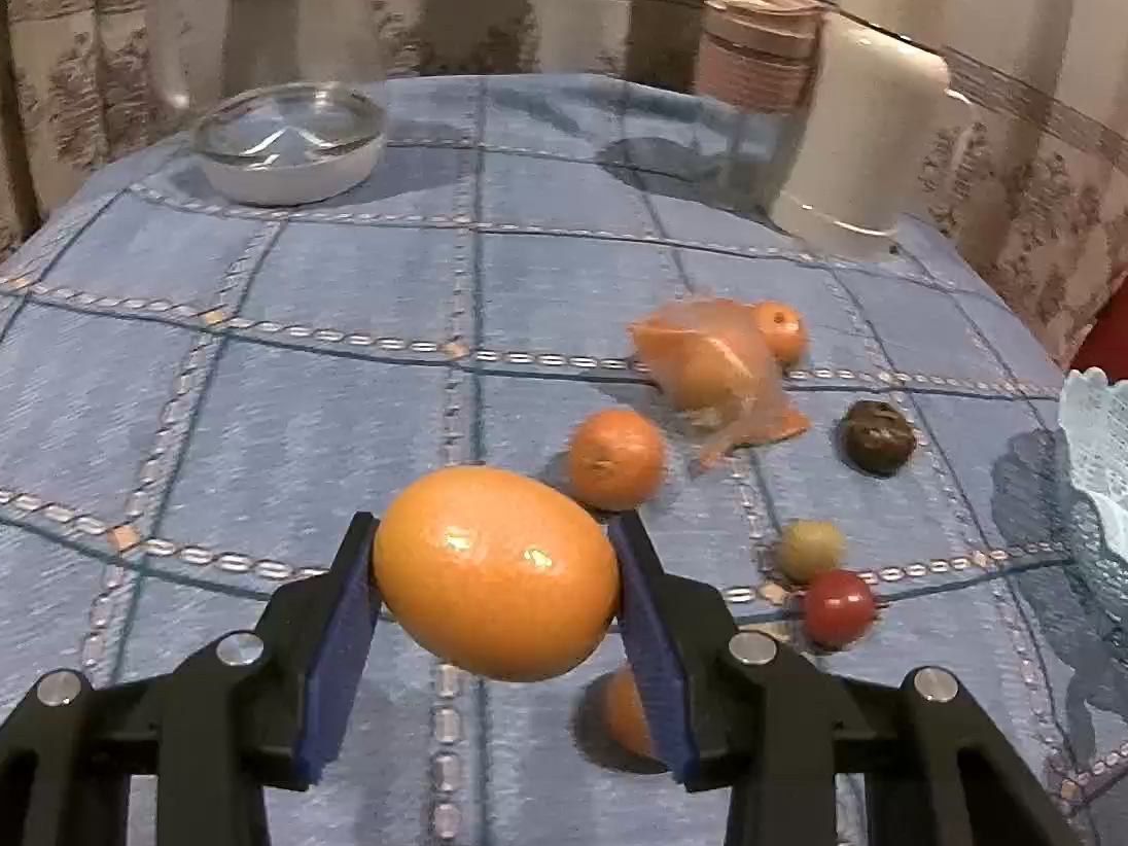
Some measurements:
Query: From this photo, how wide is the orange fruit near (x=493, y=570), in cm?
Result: 4.3
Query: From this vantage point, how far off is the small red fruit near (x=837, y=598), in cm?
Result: 19.8
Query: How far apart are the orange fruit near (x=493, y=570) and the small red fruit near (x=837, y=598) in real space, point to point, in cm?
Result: 17.0
